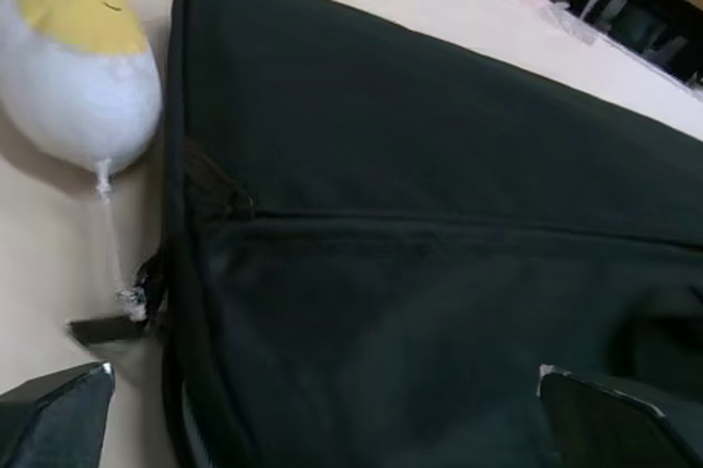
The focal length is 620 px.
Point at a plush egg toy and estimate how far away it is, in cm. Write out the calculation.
Location: (65, 49)
Edges: (41, 147), (158, 76)
Apparent size = sqrt((158 - 41)**2 + (147 - 76)**2) = 137 px
Physical size ~ 4.9 cm
Distance from the camera = focal length * physical size / apparent size = 620 * 4.9 / 137 = 22.2 cm
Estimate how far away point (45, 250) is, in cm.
20.1
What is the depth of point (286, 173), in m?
0.210
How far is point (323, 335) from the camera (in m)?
0.170
